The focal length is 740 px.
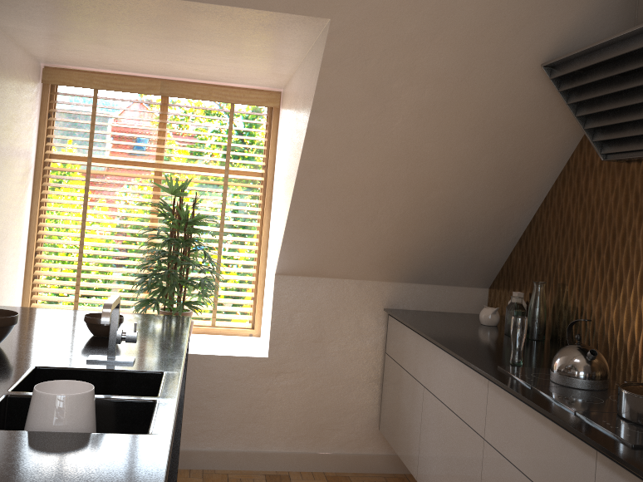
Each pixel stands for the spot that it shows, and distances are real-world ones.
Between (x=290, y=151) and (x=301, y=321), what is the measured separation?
3.20 feet

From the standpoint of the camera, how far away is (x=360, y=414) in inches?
167

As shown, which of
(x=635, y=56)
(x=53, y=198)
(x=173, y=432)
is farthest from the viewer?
(x=53, y=198)

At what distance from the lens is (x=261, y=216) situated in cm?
475

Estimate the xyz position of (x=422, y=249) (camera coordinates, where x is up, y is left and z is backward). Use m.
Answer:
(-0.05, -0.55, -3.99)

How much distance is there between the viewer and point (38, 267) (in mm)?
4458

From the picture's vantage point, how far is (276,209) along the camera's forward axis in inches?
172

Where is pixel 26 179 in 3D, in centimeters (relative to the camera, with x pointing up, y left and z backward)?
(36, 172, -431)

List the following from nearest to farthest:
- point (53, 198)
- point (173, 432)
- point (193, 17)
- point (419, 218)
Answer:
1. point (173, 432)
2. point (193, 17)
3. point (419, 218)
4. point (53, 198)

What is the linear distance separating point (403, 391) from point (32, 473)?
2545mm

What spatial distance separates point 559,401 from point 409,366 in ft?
4.74

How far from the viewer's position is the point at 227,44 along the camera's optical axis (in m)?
3.38

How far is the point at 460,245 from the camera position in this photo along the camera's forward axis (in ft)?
13.0

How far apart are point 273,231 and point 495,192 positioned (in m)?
1.41

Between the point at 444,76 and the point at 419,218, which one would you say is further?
the point at 419,218

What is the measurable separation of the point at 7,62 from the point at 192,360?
1822 millimetres

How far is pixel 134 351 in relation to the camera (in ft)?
8.62

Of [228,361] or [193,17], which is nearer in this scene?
[193,17]

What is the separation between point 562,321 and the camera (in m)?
3.42

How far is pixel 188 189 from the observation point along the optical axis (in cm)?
456

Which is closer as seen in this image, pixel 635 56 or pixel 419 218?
pixel 635 56

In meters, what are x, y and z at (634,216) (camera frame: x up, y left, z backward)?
(0.10, -1.23, -2.88)

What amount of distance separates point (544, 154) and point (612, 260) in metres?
0.64
